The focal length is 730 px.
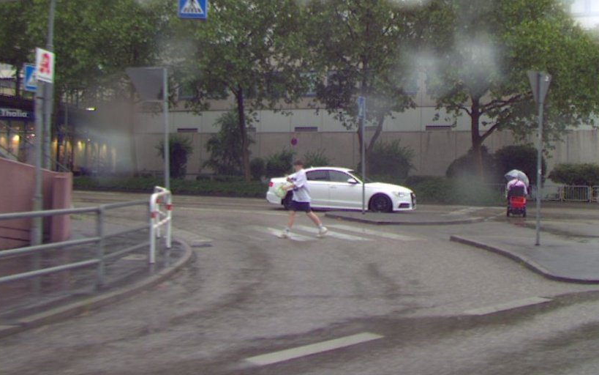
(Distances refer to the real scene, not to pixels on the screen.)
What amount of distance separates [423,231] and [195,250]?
5697 mm

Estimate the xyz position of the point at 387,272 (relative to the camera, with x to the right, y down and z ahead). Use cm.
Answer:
(130, 120, 1076)

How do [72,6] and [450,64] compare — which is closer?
[450,64]

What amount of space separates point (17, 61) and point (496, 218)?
111 feet

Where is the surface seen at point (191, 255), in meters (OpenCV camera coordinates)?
(-1.80, 1.10, 12.27)

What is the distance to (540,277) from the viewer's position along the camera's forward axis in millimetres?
10319

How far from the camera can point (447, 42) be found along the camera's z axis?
33.4m

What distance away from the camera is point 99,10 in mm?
41889

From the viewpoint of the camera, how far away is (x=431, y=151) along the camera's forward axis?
49630 mm

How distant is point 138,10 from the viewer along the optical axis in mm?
37724

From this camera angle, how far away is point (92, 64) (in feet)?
144

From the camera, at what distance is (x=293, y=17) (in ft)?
140

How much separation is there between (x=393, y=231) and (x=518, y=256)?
445 cm

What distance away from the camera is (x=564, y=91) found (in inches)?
1300

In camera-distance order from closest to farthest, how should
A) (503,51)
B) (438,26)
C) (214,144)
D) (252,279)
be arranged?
(252,279) < (503,51) < (438,26) < (214,144)

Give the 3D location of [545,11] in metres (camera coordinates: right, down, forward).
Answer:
(11.50, -7.94, 33.70)

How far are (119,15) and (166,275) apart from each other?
30.0 m

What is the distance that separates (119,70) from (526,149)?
23.5 metres

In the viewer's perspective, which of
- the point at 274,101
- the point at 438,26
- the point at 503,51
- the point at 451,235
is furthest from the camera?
the point at 274,101

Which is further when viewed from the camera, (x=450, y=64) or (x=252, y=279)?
(x=450, y=64)

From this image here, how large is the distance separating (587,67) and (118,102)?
101ft

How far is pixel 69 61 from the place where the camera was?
41.2 m

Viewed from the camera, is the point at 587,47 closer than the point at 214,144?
Yes
